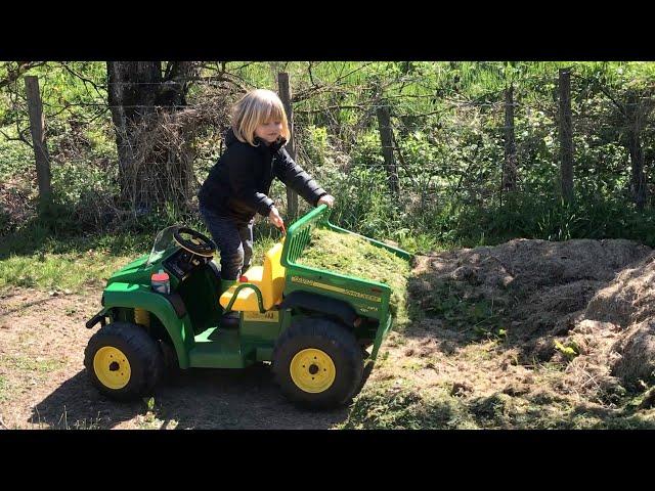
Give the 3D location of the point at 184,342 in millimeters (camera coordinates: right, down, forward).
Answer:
(-847, 574, 5035)

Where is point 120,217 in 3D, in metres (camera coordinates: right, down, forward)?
(-2.09, -0.28, 8.58)

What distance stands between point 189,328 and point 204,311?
418mm

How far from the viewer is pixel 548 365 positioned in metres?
5.09

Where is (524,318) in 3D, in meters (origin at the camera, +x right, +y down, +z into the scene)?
(1.36, 0.51, 5.88)

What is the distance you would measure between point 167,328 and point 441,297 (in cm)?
224

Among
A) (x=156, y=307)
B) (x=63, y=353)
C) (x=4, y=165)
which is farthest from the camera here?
(x=4, y=165)

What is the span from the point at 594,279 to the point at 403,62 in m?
5.03

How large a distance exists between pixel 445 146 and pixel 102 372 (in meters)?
4.75

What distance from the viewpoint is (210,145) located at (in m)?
8.73

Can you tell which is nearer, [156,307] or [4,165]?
[156,307]

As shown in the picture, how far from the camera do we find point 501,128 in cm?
830

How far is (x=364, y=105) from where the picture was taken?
28.8ft

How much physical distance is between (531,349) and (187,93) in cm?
512

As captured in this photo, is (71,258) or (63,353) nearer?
(63,353)

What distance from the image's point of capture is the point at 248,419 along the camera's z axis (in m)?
4.80

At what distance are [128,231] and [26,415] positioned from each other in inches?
146

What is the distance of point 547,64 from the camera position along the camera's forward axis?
352 inches

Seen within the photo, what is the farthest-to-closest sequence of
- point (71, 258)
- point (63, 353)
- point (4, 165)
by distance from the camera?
point (4, 165) → point (71, 258) → point (63, 353)

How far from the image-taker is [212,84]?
900 centimetres

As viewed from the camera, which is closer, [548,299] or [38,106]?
[548,299]

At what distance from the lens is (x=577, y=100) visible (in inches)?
321

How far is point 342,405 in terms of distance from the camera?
4875 mm
